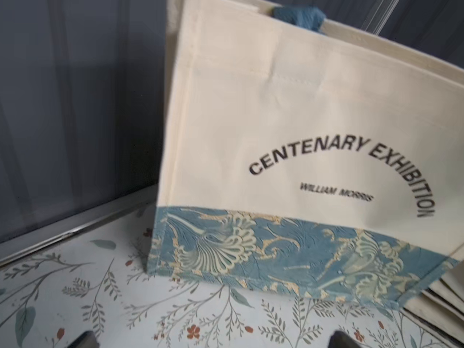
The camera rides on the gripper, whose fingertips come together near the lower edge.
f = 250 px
Relative to my gripper, is the bag at <317, 137> on the left or the right?
Answer: Right.
Work out how far the bag at <317, 137> is from the camera's viewpoint. Report lengths in centimeters.
Answer: ~16.6 centimeters.
